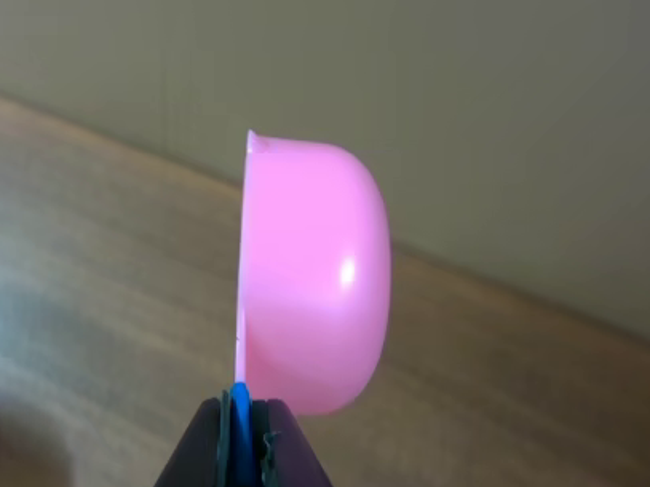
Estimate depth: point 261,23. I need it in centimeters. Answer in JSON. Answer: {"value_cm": 36.0}
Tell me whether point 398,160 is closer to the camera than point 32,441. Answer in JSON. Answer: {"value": false}
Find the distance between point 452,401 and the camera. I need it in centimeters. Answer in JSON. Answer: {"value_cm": 40.6}
